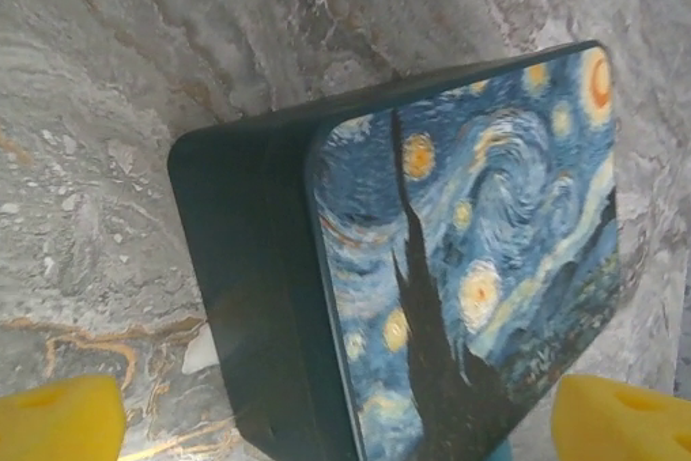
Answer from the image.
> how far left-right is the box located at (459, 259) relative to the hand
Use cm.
3.7 centimetres right.
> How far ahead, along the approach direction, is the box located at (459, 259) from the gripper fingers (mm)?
Roughly 70 millimetres.
